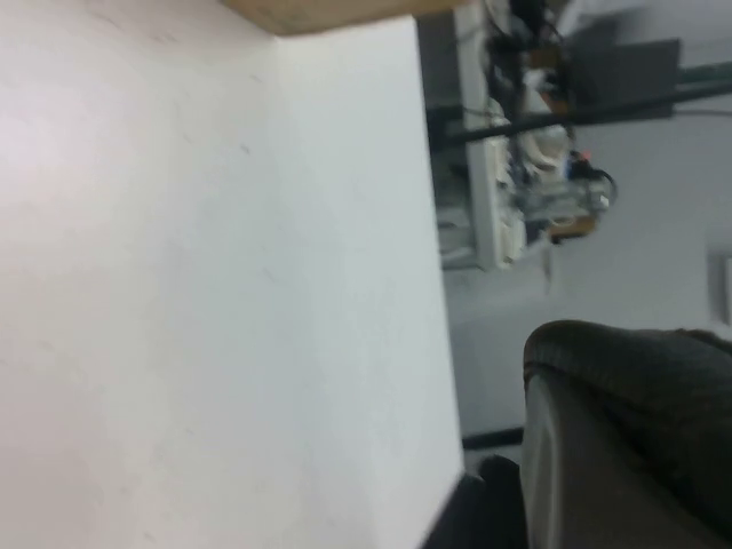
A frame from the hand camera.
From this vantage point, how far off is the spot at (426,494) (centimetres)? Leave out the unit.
60.3
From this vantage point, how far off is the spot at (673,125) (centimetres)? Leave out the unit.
236.5
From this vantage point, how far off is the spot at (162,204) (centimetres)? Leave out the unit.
29.7
